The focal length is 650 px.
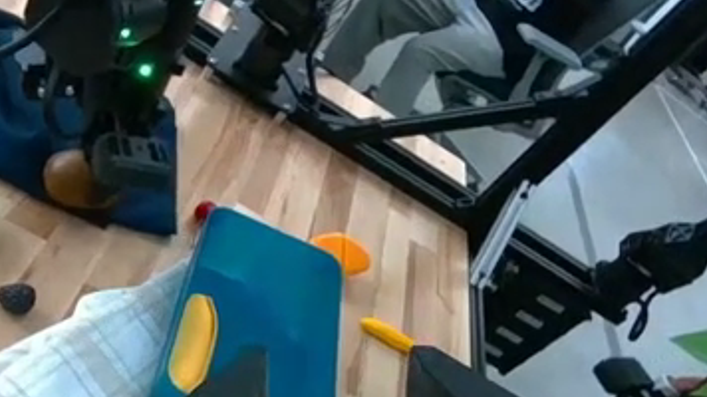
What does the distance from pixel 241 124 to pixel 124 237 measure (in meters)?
0.274

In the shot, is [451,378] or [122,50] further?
[122,50]

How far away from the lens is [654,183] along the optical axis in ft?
14.941

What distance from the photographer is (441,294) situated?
803 mm

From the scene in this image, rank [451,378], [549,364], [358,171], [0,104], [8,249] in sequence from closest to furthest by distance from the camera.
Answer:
1. [451,378]
2. [8,249]
3. [0,104]
4. [358,171]
5. [549,364]

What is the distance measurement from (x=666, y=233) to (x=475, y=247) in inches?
10.57

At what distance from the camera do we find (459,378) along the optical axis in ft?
0.299

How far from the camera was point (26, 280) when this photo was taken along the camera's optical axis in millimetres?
477

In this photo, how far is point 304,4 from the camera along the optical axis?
76.2cm

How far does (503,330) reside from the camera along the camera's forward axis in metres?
1.027

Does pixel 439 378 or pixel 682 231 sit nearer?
pixel 439 378

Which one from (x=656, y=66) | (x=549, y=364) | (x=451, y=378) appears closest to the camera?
(x=451, y=378)

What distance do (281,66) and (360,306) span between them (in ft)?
1.096

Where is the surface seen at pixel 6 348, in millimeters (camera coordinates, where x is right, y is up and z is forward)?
(-247, -106, 427)

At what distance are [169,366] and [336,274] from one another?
181 mm

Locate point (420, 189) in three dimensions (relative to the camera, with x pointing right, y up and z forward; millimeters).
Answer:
(91, 10, 926)

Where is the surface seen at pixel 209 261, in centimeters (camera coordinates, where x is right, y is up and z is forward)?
(-12.7, -5.5, 55.3)

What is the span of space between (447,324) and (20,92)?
0.522 metres

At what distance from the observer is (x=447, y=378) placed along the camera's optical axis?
0.298 feet

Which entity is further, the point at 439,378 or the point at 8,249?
the point at 8,249

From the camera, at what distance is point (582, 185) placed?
3.813 meters

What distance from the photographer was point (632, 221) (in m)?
3.869

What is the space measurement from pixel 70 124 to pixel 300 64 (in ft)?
1.211
